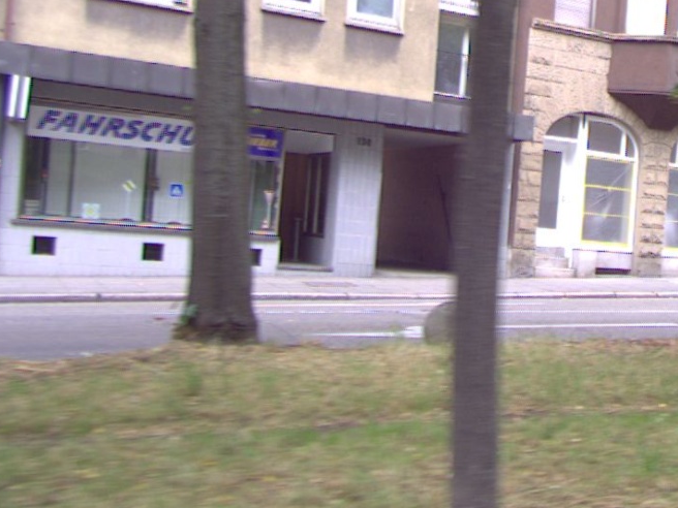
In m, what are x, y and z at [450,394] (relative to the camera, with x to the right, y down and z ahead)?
(0.66, 0.81, 6.10)

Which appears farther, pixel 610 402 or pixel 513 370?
pixel 513 370

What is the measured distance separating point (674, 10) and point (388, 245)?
29.6 ft

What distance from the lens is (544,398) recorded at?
611 centimetres

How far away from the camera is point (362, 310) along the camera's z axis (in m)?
12.2

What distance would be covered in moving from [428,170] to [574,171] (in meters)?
3.77

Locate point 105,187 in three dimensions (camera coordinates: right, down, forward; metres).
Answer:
(-3.83, -1.10, 18.53)

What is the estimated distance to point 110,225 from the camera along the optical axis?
17577mm

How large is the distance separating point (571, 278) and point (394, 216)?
715cm

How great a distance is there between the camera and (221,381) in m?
6.46

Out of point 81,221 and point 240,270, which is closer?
point 240,270

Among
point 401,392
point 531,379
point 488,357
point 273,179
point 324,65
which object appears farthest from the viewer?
point 273,179

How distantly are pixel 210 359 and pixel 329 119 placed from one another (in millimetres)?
12024

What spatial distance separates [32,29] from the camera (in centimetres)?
1706

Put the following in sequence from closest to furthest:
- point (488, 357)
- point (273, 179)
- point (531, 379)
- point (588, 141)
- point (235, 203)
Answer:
point (488, 357) → point (531, 379) → point (235, 203) → point (273, 179) → point (588, 141)

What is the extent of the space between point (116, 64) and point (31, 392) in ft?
37.6

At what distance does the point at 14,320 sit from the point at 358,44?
9592 millimetres

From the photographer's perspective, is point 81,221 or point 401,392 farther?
point 81,221

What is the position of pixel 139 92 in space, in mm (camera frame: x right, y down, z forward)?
(-3152, -2541, 17591)

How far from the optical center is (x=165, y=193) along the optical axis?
738 inches

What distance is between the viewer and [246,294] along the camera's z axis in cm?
799

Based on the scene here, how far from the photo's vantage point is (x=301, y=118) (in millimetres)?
18433

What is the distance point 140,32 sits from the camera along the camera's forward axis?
17533mm
